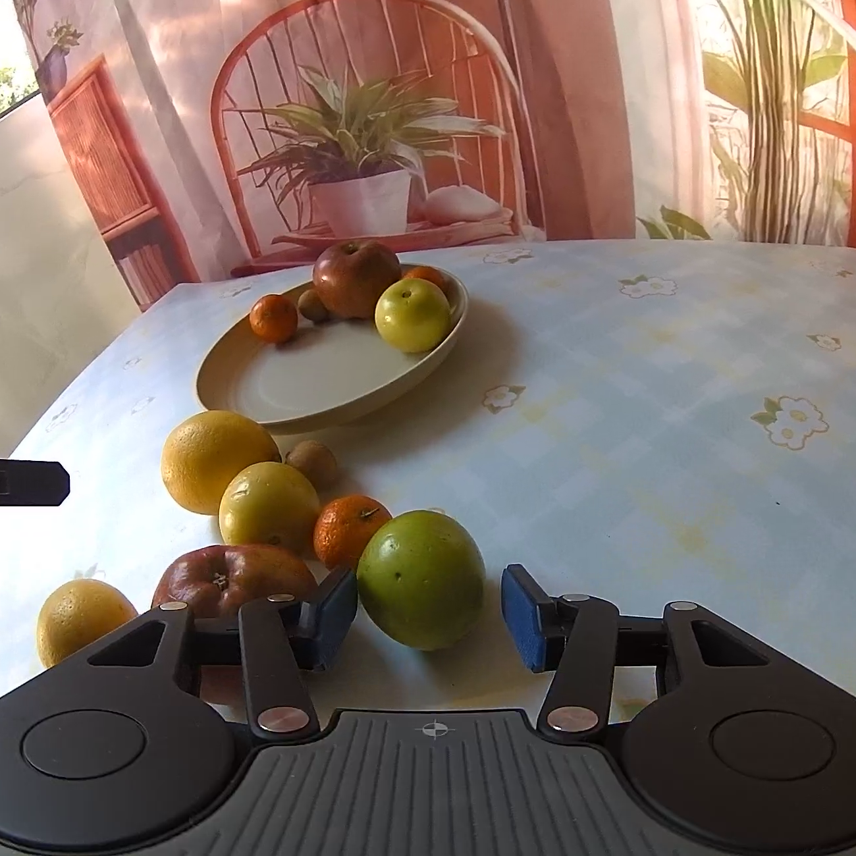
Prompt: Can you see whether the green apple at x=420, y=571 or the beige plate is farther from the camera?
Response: The beige plate

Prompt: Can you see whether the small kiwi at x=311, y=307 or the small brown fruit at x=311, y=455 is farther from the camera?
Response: The small kiwi

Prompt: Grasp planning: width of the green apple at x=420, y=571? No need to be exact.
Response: Approximately 37 mm

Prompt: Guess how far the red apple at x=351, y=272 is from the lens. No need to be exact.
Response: Approximately 324 mm

